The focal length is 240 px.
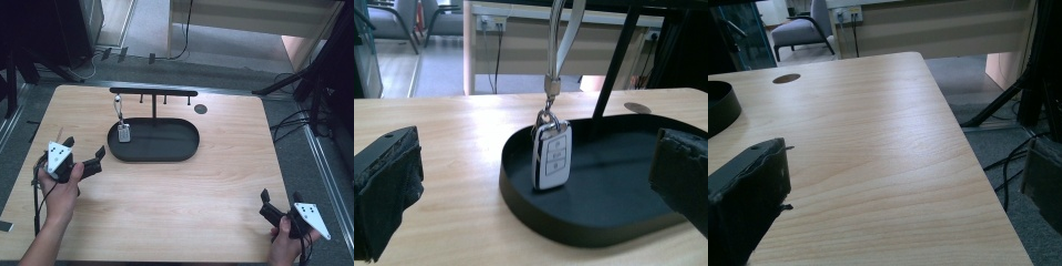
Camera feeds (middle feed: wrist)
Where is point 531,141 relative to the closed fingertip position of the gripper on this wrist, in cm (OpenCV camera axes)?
(-0.1, 0.4, 18.4)

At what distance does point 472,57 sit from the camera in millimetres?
1434

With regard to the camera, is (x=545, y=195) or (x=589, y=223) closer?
(x=589, y=223)

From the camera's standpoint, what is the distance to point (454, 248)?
182mm

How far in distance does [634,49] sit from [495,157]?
1.746 meters

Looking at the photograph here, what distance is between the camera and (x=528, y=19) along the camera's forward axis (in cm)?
141.7

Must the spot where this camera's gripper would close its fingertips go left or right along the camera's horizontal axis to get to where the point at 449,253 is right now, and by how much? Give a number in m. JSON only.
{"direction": "left", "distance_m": 0.063}

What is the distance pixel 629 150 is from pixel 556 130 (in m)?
0.151

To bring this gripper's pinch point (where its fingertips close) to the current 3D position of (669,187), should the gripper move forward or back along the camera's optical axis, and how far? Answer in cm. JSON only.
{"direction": "back", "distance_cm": 2.3}

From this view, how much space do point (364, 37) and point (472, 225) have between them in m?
1.476

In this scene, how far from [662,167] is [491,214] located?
161 millimetres

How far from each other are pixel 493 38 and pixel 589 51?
68.3cm

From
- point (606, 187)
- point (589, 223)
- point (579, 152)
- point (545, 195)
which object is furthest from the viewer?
point (579, 152)

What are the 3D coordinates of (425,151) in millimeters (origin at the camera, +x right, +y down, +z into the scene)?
(-126, 22, 276)

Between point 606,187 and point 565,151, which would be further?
point 606,187

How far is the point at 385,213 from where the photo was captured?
0.216ft

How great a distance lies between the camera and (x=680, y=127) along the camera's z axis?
357 mm

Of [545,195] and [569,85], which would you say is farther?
[569,85]

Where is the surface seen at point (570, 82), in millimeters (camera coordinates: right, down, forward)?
(407, -530, 2565)

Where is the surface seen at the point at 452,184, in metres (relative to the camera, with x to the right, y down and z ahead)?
(-0.081, 0.053, 0.239)

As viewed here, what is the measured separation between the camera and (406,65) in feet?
7.865

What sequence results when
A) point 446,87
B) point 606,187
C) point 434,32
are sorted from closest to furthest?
point 606,187, point 446,87, point 434,32

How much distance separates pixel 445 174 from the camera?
0.249 metres

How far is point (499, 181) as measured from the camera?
0.245 metres

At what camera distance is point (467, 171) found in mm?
259

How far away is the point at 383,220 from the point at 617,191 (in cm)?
24.2

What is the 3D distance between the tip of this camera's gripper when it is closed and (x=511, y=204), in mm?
121
